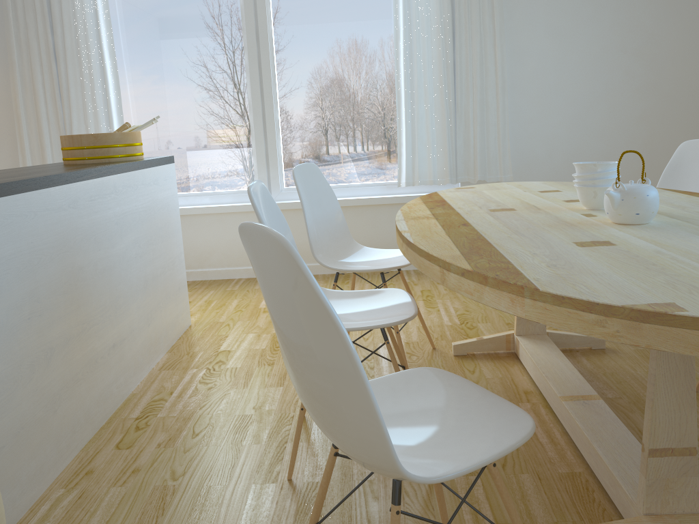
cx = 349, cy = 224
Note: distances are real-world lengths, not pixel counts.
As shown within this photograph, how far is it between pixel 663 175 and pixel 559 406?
143cm

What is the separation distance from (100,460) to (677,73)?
4124mm

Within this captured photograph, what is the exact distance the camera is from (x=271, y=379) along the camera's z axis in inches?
102

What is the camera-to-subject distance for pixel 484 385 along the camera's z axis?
2415 mm

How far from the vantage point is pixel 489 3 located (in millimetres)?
4008

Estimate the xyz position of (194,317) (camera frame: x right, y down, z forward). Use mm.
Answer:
(-908, 548, 3533)

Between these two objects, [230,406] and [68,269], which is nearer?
[68,269]

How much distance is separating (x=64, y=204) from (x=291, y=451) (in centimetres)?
114

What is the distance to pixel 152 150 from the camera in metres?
4.38

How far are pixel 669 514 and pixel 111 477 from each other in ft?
5.23

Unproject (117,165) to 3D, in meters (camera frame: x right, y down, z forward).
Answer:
(-0.97, -0.24, 2.52)

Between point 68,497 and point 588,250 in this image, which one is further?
point 68,497

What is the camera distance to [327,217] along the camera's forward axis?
9.12 feet

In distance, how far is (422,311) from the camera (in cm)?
340

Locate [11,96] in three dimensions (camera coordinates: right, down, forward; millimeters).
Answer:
(-2382, -897, 4254)

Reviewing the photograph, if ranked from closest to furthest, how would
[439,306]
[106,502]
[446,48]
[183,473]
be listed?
[106,502] → [183,473] → [439,306] → [446,48]

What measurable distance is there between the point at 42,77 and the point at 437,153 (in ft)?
9.07

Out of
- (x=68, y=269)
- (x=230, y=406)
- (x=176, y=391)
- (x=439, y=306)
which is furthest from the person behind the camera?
(x=439, y=306)

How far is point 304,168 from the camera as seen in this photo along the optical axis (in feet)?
8.81

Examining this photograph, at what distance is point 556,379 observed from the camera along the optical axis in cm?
221

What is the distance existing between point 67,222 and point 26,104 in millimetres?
2596

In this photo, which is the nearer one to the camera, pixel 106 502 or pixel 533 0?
pixel 106 502

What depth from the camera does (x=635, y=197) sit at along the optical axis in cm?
169
